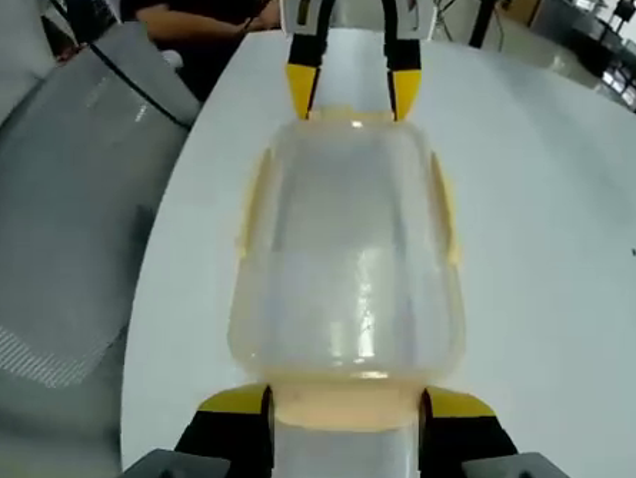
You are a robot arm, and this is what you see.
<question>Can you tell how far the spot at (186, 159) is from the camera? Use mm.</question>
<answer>About 319 millimeters from the camera.</answer>
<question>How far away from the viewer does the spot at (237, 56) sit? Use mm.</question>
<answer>Somewhere near 451 millimeters.</answer>
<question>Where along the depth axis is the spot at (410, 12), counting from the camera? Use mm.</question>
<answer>152 millimeters from the camera.</answer>
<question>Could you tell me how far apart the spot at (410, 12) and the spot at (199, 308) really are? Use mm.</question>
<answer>270 millimeters or so.</answer>
